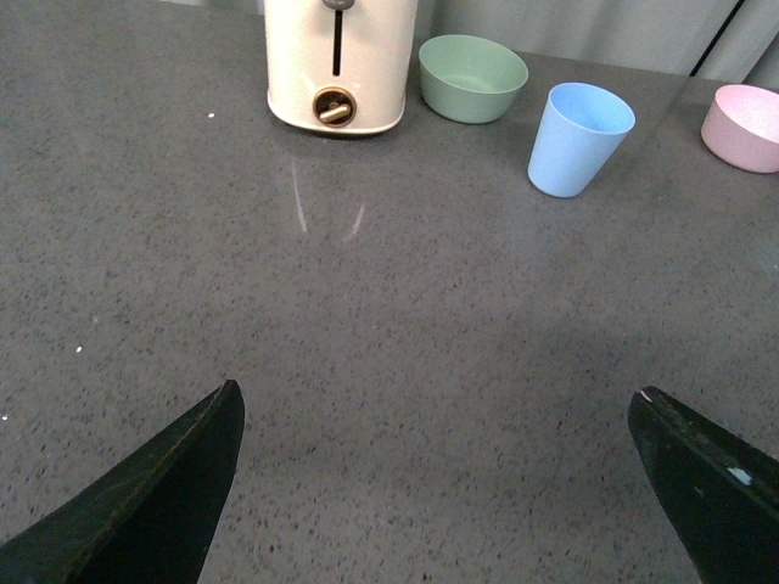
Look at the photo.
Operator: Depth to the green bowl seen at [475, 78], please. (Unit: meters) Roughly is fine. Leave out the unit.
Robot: 0.57
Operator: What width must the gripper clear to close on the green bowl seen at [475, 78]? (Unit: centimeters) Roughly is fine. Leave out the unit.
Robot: 11
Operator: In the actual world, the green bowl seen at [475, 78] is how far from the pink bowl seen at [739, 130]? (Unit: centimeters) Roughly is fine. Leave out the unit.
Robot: 29
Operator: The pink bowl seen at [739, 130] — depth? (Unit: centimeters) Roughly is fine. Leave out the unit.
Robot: 51
